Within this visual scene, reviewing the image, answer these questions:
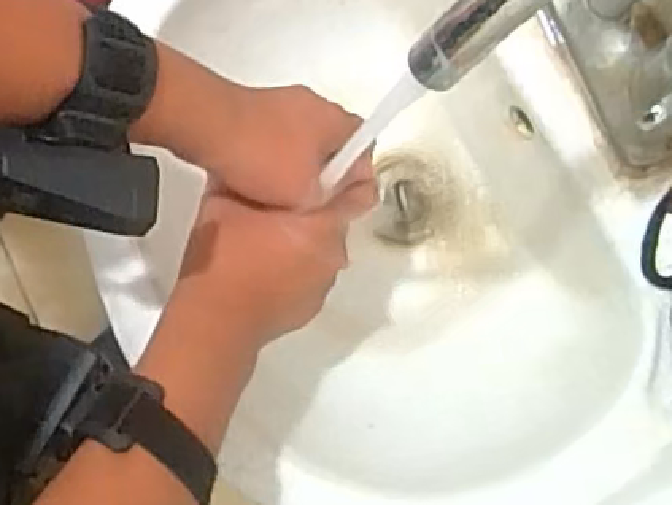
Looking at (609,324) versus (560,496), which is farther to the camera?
(609,324)

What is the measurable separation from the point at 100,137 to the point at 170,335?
0.365 feet

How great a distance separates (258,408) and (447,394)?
129 millimetres

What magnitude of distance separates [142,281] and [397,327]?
7.72 inches

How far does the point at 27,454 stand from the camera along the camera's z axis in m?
0.417

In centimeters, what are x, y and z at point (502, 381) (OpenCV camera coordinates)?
(10.7, 8.3, 59.7)

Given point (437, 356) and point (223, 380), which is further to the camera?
point (437, 356)

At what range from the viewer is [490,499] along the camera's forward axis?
54.1cm

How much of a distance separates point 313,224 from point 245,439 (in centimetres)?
14.5

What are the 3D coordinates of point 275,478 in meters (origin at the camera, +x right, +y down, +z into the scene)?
(-0.037, 0.133, 0.536)

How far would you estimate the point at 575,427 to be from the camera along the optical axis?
1.841 feet

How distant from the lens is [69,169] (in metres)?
0.364

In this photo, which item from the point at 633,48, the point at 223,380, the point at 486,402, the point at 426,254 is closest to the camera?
the point at 223,380

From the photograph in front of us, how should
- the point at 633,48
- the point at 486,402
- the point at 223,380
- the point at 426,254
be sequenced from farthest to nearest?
the point at 426,254 > the point at 486,402 > the point at 633,48 > the point at 223,380

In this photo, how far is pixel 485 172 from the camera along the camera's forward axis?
2.204 ft

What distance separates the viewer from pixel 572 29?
54.1cm

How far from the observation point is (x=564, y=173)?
1.870 feet

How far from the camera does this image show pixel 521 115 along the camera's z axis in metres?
0.581

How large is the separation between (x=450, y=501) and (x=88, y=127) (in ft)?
1.022

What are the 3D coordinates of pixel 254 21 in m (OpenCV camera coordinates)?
(-0.056, -0.161, 0.609)

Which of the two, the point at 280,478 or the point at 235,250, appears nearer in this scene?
the point at 235,250

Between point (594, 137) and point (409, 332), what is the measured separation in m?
0.187

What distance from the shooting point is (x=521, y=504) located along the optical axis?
1.768 ft
